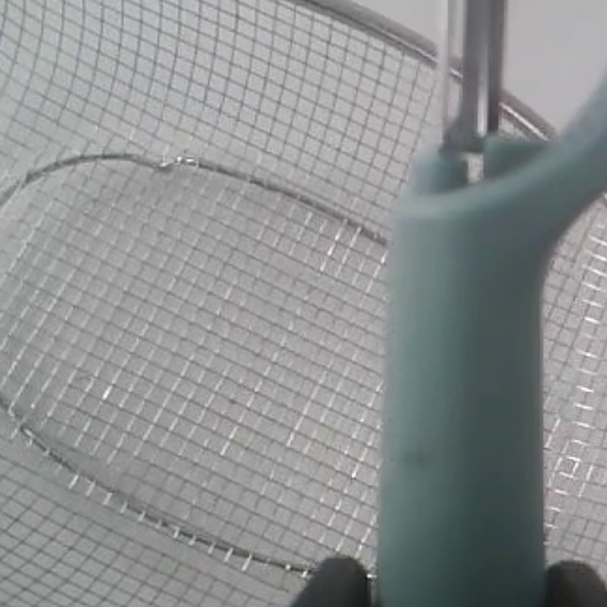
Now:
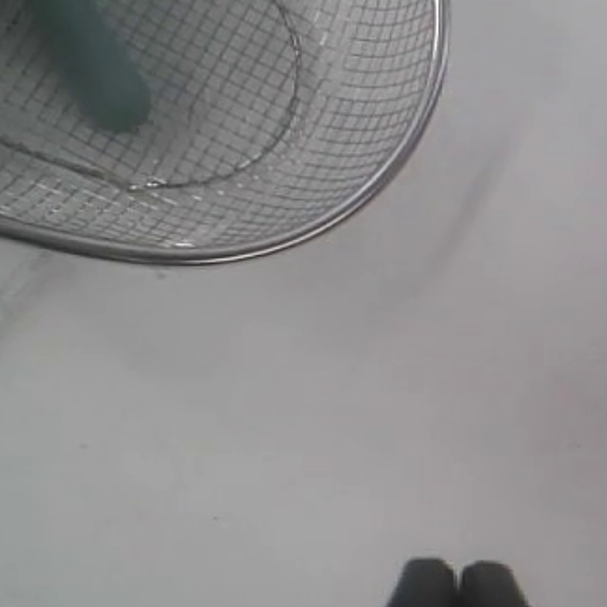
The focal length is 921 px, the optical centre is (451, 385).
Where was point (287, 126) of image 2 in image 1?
hidden
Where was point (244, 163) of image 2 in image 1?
hidden
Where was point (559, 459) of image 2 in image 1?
out of view
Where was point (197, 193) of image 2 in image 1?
hidden
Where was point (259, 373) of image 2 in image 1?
out of view
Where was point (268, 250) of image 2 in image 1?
out of view
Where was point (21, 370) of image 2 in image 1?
out of view
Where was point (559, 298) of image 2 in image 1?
out of view
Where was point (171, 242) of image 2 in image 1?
out of view
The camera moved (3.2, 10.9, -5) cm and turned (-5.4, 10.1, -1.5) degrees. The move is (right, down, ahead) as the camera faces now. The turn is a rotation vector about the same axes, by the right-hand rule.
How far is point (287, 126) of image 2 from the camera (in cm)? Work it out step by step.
Match in image 1: hidden, so can't triangulate
Depth by eye ≈ 37.9 cm
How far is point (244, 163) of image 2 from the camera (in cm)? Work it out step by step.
Match in image 1: hidden, so can't triangulate
Depth by eye ≈ 37.3 cm
